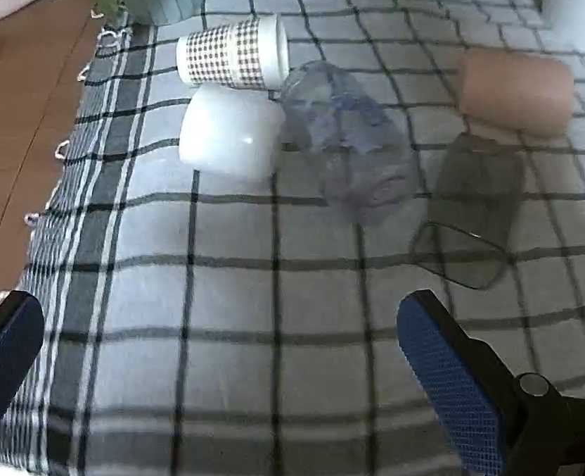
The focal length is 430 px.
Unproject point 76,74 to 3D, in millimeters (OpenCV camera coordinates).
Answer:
(-238, -178, 412)

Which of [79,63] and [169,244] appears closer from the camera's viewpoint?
[169,244]

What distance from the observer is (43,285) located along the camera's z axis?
0.933 feet

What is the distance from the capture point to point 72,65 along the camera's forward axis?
42.1cm

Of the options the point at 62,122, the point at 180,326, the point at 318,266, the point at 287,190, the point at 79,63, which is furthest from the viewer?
the point at 79,63

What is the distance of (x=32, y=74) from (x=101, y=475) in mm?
438

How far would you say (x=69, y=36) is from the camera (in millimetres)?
453

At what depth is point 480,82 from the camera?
33.5 cm

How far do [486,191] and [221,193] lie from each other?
21.9 centimetres

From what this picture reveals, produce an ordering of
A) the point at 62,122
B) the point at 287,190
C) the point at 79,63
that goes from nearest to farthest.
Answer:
the point at 287,190, the point at 62,122, the point at 79,63

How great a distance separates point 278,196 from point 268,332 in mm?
107

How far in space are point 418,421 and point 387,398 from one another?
1.04 inches

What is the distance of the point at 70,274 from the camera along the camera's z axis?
11.42 inches

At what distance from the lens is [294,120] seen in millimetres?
307

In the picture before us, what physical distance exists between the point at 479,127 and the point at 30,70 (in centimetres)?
50.2

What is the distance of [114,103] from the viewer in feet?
1.240

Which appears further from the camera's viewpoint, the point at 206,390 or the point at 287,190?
the point at 287,190

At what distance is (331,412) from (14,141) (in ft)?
1.250

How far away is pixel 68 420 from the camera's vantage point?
23.8cm

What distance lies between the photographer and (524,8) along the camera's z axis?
492 mm

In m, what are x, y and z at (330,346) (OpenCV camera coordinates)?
(0.026, 0.070, 0.274)

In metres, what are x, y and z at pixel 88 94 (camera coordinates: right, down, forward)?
(-0.205, -0.143, 0.386)

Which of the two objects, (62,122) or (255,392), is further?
(62,122)
